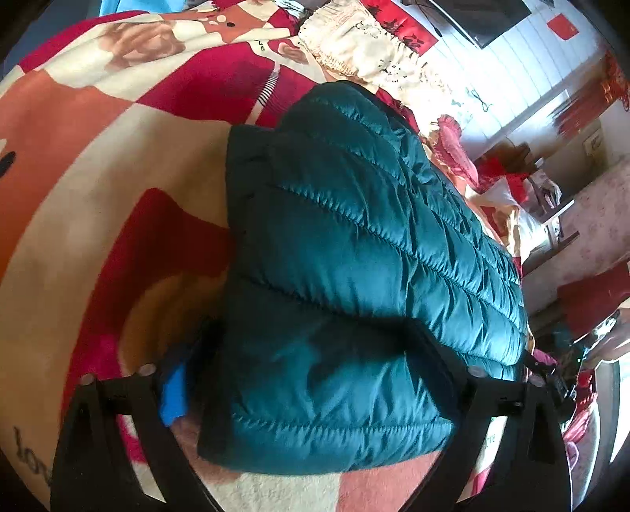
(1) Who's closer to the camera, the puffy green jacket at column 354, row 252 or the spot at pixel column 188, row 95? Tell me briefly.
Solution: Looks like the puffy green jacket at column 354, row 252.
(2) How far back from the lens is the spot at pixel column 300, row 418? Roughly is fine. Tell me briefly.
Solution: Roughly 8 cm.
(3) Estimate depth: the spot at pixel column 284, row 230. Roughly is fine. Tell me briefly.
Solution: 10 cm from the camera.
